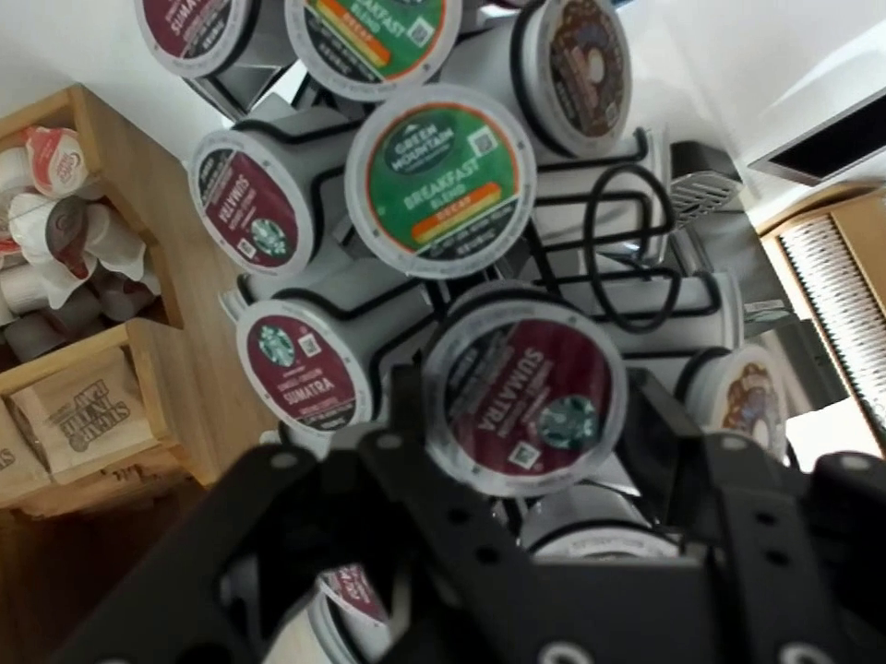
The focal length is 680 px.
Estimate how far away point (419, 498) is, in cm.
10.0
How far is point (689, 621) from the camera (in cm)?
8.5
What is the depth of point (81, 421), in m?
0.322
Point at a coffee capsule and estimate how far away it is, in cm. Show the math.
Pixel: (519, 407)
Edge pixels: (431, 347), (612, 448)
Size in the image = √((612 - 431)² + (448 - 347)²) = 207 px
Real size ≈ 4.7 cm
Distance = focal length · real size / size in the image = 680 · 4.7 / 207 = 15.4 cm
